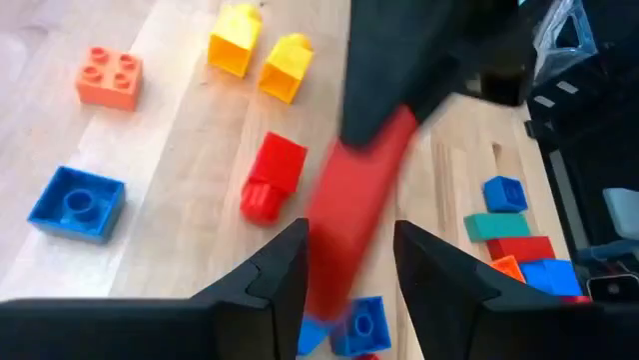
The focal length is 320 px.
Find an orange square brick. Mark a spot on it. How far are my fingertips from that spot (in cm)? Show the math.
Where the fingertips would meet: at (352, 239), depth ≈ 11.0 cm
Orange square brick: at (110, 76), depth ≈ 20.2 cm
Ahead = object depth − fingertip depth = 20.2 − 11.0 = 9.2 cm
Right of the fingertips ≈ -14.4 cm
Down from the fingertips ≈ -8.6 cm
Total distance = √(ahead² + right² + down²) = √(9.2² + (-14.4)² + (-8.6)²) = 19.1 cm
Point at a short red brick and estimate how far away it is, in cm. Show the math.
Location: (272, 179)
Edges: (254, 224), (290, 140)
Size in the image = √((290 − 254)² + (224 − 140)²) = 91 px
Physical size ≈ 6.2 cm
Depth = focal length × physical size ÷ size in the image = 320 × 6.2 ÷ 91 = 21.8 cm
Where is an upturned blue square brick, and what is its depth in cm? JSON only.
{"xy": [77, 203], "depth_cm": 17.0}
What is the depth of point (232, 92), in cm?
25.9
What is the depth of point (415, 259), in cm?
8.7
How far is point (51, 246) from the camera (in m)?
0.17
